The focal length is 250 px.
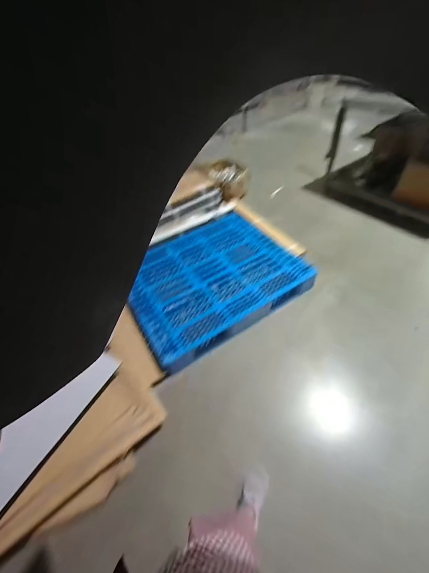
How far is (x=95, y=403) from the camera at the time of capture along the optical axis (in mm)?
1094

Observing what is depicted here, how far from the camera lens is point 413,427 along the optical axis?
1323 millimetres

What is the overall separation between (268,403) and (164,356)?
838 millimetres

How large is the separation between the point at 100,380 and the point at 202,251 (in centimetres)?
104.8

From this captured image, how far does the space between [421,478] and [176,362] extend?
4.384 ft

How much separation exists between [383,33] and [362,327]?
1620 mm

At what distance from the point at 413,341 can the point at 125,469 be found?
1.66 m

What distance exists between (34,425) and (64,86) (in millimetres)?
1026

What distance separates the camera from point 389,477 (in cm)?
131.2

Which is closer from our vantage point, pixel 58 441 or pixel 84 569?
pixel 84 569

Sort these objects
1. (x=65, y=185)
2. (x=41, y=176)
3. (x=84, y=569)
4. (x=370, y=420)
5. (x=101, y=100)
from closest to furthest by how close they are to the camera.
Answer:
(x=41, y=176) → (x=65, y=185) → (x=101, y=100) → (x=84, y=569) → (x=370, y=420)

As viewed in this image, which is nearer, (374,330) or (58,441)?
(58,441)

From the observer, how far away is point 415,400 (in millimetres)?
1362

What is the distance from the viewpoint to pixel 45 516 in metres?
0.94

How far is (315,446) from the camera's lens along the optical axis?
5.091 feet

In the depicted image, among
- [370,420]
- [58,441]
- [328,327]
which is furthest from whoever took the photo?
[328,327]

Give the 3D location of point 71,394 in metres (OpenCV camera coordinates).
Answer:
(-0.543, 0.409, 0.948)

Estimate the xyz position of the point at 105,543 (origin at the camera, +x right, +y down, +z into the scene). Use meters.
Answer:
(-0.290, 0.679, 0.659)

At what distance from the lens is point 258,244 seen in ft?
5.94

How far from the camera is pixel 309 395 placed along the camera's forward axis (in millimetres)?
1661

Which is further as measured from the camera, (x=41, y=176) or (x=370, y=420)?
(x=370, y=420)

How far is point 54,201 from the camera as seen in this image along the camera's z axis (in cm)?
20.7

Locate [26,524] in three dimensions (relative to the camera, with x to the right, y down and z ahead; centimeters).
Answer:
(-69.0, 87.4, 91.3)
